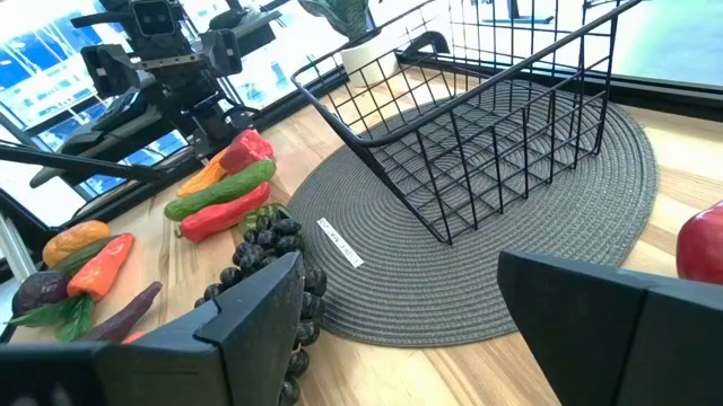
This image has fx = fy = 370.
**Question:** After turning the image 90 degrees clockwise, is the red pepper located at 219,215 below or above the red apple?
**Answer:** above

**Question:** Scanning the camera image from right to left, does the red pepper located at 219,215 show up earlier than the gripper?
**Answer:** no

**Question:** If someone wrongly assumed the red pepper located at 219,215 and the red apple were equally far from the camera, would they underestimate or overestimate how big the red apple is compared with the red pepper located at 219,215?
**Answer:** overestimate

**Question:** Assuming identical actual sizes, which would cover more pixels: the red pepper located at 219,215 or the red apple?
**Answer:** the red apple

